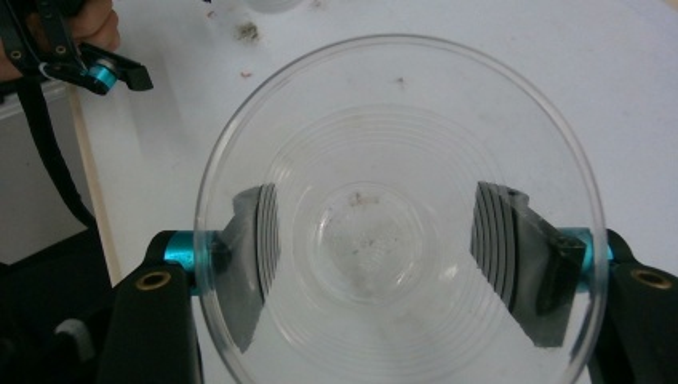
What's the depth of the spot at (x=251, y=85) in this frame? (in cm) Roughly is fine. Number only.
31
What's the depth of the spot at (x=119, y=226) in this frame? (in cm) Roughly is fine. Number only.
26
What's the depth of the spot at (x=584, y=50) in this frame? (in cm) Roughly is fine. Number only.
29
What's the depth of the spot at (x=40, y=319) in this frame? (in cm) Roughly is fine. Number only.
35
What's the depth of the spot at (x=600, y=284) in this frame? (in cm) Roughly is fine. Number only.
7
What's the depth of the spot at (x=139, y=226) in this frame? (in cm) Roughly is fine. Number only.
26
